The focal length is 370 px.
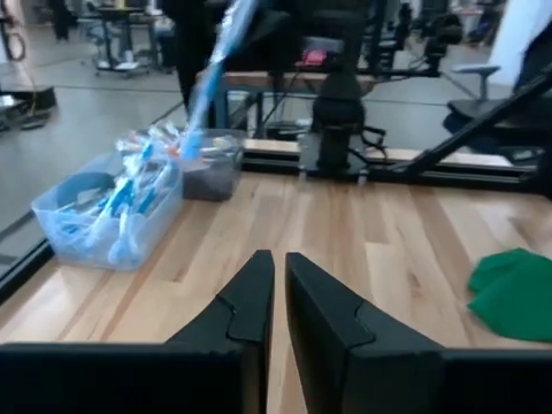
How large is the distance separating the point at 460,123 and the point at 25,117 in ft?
13.345

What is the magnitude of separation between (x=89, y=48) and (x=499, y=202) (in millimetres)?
6428

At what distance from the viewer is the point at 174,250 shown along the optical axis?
496 millimetres

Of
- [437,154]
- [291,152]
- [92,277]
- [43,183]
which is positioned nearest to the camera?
[92,277]

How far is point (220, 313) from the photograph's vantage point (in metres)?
0.069

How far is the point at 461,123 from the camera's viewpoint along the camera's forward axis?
2.234 meters

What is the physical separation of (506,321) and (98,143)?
11.405 ft

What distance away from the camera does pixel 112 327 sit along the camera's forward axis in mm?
373

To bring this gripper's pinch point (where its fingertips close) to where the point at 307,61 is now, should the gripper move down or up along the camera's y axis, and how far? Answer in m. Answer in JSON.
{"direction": "up", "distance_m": 0.167}

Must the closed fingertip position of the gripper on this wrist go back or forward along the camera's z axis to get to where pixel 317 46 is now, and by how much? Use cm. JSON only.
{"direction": "forward", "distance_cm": 25.6}

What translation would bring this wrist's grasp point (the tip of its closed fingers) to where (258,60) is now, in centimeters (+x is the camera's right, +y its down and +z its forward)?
(-1.9, -16.4, 25.8)

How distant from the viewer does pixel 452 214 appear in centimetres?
60.9

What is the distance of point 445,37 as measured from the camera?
169.8cm

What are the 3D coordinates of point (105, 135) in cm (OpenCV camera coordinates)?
(-163.8, -68.9, 344.5)

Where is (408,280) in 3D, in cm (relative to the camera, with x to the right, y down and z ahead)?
(16.0, 8.9, 46.4)

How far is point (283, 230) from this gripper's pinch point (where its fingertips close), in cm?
43.9

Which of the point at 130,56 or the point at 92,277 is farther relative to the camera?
the point at 130,56

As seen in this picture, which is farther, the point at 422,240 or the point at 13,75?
the point at 13,75

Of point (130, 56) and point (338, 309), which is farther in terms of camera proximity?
point (130, 56)

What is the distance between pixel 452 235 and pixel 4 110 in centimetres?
433.9

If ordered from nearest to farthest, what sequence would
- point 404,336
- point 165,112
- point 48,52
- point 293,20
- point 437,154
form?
point 404,336 → point 293,20 → point 437,154 → point 165,112 → point 48,52

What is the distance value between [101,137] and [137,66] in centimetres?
268.2

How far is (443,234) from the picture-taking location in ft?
1.836

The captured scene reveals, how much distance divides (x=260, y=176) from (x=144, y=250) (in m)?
0.308

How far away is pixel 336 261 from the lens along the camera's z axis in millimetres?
490

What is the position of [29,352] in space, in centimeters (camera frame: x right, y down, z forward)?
(-2.4, 1.4, 3.4)

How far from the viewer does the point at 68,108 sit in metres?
4.180
